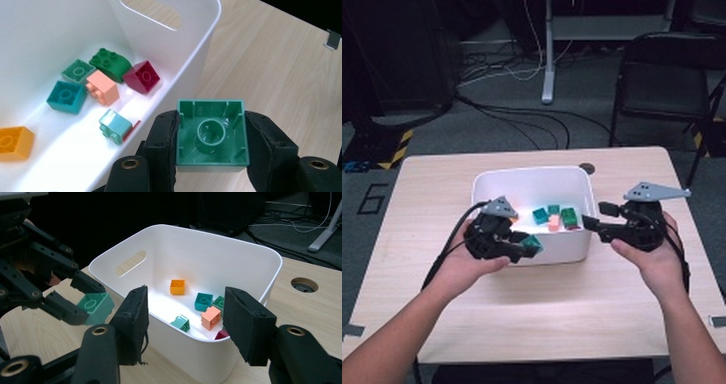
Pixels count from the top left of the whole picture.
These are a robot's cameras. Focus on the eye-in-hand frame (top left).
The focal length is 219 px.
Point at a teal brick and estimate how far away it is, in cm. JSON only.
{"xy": [65, 96], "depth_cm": 26.7}
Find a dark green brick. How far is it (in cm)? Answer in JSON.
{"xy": [110, 63], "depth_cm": 28.9}
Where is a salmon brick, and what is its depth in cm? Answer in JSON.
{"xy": [103, 88], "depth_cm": 26.1}
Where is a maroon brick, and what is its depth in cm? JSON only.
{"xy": [142, 77], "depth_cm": 27.9}
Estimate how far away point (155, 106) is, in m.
0.120
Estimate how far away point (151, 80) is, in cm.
29.8
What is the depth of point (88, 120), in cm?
27.2
